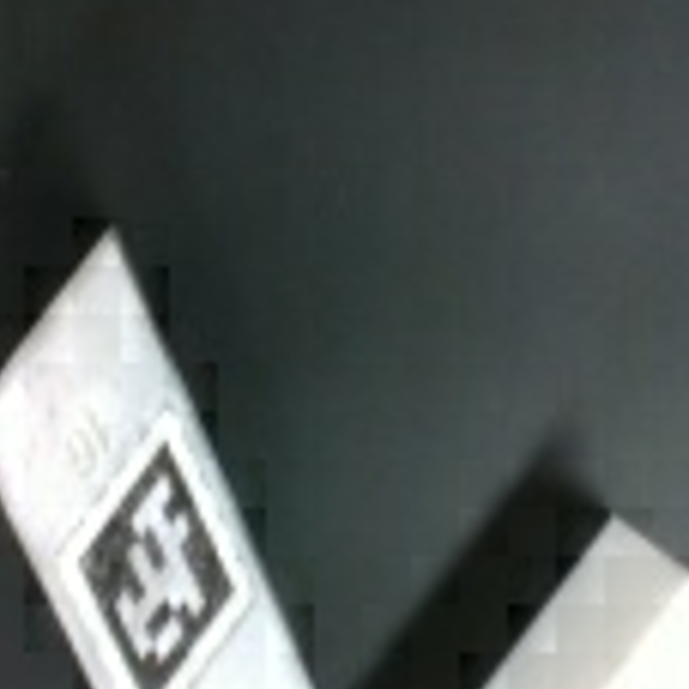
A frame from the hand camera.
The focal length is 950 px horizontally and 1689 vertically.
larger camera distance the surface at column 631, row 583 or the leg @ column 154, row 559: The surface at column 631, row 583
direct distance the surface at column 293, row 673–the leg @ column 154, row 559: 2.8cm
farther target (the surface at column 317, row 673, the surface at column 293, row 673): The surface at column 317, row 673
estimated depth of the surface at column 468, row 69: 20.0cm
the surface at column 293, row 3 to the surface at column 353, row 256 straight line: 3.1cm
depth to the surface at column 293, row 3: 19.0cm
